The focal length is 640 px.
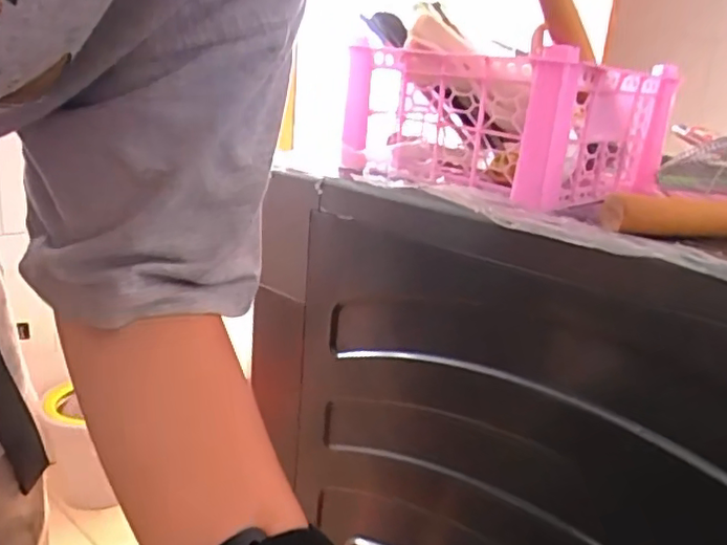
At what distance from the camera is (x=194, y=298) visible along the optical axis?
0.308 metres

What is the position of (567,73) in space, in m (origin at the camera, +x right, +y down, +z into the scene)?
(0.135, -0.131, 0.423)

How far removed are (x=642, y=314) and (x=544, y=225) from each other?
0.093m

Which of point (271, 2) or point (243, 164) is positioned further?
point (243, 164)

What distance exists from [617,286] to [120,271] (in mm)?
315

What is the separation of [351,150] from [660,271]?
0.888ft

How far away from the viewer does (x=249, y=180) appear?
30.1 centimetres

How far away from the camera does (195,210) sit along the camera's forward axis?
0.289 metres

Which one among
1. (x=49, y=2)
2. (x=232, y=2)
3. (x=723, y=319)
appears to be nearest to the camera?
(x=49, y=2)

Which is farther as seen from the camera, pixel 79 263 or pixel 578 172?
pixel 578 172

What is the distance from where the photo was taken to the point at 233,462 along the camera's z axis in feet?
0.864

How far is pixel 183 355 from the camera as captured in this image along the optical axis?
301 mm

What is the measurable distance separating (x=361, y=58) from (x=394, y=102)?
2.88 inches

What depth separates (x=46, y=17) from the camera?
21.2 cm

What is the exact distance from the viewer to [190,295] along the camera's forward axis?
30.7 centimetres

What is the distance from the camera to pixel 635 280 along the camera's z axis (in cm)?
41.4

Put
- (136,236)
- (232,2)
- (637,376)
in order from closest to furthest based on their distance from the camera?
(232,2)
(136,236)
(637,376)

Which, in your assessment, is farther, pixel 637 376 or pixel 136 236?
pixel 637 376

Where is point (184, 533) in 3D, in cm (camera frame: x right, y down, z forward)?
(-7.0, 10.2, 25.0)

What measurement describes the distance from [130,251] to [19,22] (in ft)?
0.344

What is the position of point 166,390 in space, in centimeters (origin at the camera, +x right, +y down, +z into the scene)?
(-8.9, 5.3, 28.9)

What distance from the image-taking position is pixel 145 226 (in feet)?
0.900

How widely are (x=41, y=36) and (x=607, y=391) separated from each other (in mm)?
409
